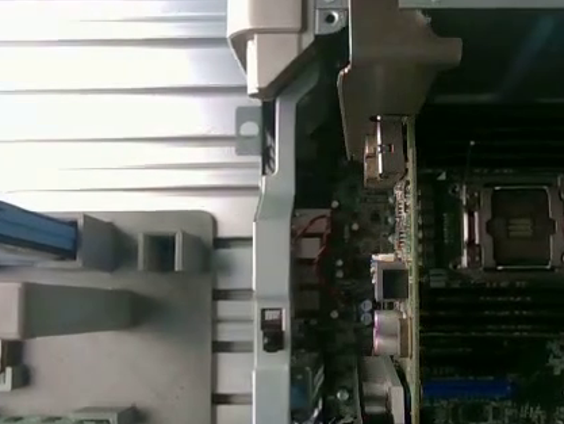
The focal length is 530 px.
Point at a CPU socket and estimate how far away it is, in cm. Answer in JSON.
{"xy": [518, 221], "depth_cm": 38.8}
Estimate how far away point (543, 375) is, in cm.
38.6
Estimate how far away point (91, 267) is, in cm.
37.6
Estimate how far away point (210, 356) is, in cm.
40.4
